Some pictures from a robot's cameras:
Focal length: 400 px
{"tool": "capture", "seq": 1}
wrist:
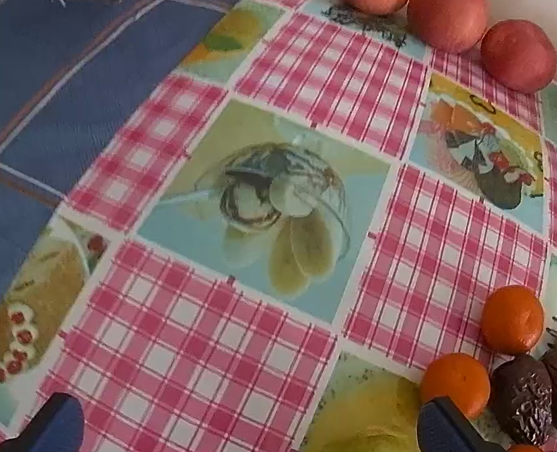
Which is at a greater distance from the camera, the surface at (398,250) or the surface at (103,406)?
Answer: The surface at (398,250)
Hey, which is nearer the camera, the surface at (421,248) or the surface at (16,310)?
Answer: The surface at (16,310)
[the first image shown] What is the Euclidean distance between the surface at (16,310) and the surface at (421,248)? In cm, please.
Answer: Approximately 23.0 cm
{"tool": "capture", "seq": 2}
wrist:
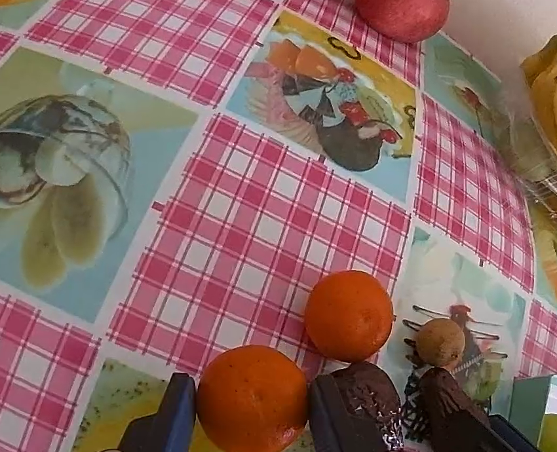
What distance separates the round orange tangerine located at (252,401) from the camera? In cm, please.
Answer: Approximately 9.9 cm
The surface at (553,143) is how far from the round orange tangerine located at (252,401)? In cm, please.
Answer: Approximately 29.0 cm
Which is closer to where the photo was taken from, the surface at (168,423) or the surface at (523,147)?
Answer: The surface at (168,423)
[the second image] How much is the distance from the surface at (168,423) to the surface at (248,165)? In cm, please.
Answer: Approximately 13.9 cm
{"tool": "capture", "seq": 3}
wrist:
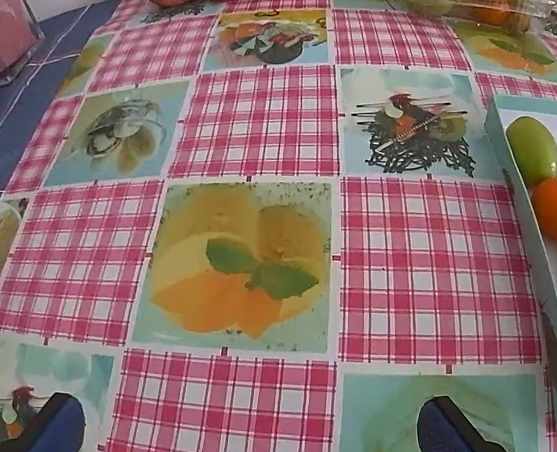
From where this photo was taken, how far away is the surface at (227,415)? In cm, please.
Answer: Approximately 19.1 cm
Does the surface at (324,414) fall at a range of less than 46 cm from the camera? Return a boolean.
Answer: True
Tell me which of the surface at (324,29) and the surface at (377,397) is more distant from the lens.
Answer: The surface at (324,29)
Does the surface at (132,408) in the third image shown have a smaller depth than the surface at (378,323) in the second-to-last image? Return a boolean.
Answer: False
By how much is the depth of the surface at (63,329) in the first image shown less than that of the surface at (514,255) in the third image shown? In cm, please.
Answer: 4.7 cm
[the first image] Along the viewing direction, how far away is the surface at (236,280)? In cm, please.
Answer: Approximately 20.2 cm
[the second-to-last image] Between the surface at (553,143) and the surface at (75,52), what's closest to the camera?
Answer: The surface at (75,52)
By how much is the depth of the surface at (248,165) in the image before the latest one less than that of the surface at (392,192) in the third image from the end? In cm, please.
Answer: 4.5 cm
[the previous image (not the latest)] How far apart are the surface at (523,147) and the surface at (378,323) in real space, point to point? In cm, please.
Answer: Approximately 21.4 cm
